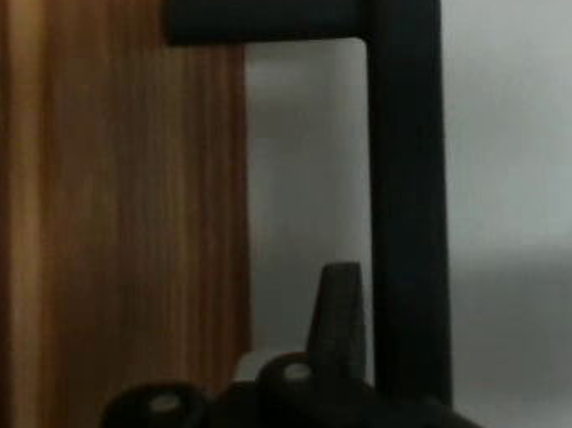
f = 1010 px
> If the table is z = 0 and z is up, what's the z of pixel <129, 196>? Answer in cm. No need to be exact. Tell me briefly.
It's 8 centimeters up.
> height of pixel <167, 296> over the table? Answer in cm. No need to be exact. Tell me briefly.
It's 6 centimeters up.
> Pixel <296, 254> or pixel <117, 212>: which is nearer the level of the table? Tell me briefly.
Pixel <296, 254> is lower.
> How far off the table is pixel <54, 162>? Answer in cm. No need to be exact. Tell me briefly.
It's 11 centimeters up.
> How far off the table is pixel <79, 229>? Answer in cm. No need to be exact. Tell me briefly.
It's 10 centimeters up.
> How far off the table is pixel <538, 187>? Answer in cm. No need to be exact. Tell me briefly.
It's 0 centimeters up.
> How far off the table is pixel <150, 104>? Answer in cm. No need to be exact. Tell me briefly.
Its height is 7 centimeters.
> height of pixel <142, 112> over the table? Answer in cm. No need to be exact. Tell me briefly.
It's 8 centimeters up.
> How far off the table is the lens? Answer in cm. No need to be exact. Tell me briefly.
It's 26 centimeters up.
